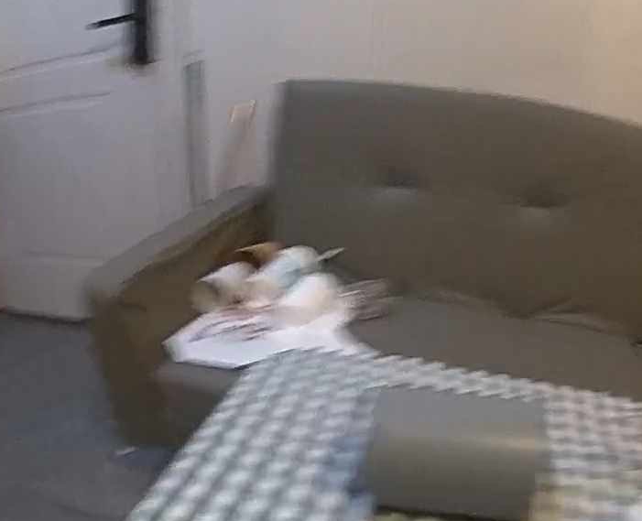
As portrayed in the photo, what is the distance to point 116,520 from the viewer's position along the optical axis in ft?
3.003

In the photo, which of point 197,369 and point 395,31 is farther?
point 395,31

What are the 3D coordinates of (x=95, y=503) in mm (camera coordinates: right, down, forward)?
(-441, 453, 958)

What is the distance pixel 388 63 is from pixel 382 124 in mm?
169

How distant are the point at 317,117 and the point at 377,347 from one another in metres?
0.555

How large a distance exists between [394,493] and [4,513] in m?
0.979

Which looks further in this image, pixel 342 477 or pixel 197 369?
pixel 197 369

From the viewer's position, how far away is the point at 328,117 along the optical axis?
1224 millimetres

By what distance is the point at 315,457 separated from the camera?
344 mm

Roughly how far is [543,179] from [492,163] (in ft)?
0.360

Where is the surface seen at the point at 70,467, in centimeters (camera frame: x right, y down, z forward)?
(-53.3, 41.6, 105.1)

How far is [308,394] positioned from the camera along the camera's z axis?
16.37 inches

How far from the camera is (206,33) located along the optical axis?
134.2 centimetres

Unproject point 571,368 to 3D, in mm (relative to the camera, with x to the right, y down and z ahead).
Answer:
(442, 169, 911)

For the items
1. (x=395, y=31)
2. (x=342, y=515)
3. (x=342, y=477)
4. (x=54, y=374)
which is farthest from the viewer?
(x=54, y=374)

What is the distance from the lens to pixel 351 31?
124.4 centimetres

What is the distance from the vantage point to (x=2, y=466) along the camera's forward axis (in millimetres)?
1041

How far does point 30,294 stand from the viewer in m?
1.772

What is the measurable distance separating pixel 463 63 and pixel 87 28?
1.009 metres

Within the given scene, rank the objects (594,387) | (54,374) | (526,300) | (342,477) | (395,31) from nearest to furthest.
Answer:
1. (342,477)
2. (594,387)
3. (526,300)
4. (395,31)
5. (54,374)

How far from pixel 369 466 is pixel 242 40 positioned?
49.24 inches

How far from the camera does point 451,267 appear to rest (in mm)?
1167
